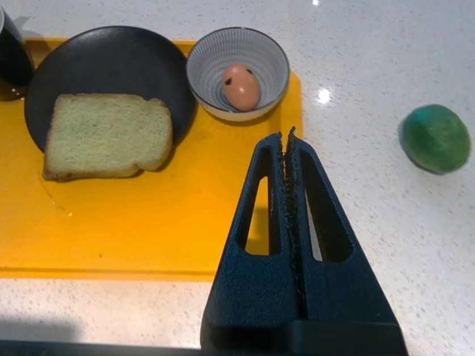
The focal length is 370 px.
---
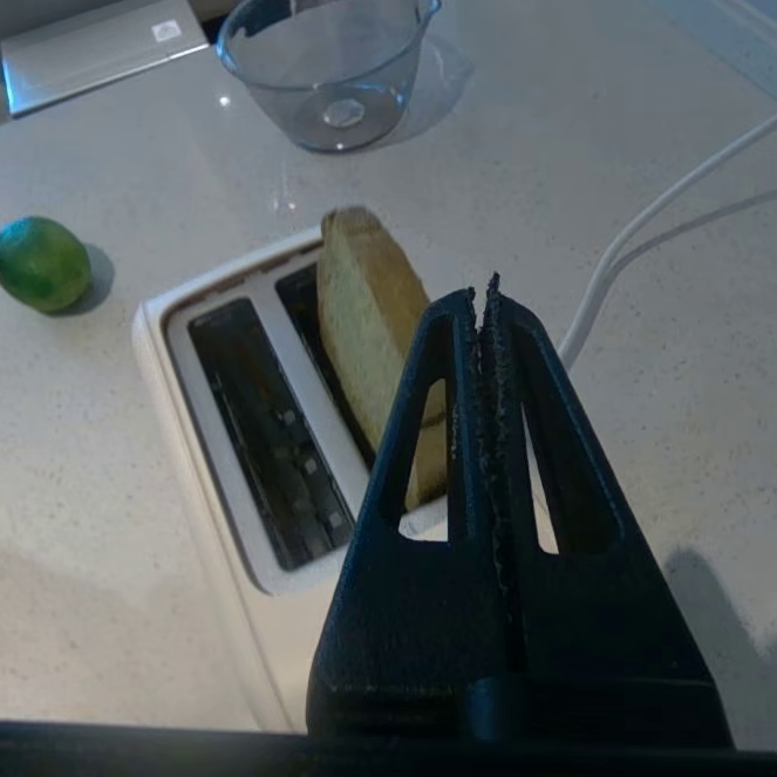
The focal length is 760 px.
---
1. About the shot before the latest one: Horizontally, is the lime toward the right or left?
right
